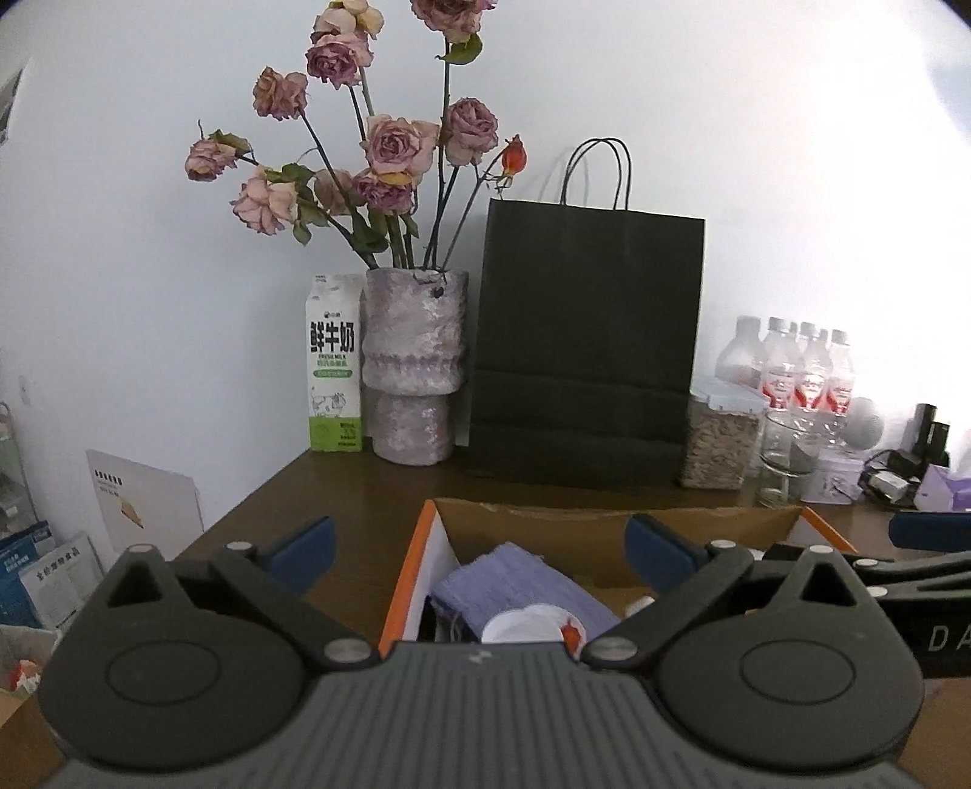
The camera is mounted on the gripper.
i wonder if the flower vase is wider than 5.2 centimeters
yep
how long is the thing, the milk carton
23.5 centimeters
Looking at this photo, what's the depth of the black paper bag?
48.7 centimeters
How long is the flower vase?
23.8 centimeters
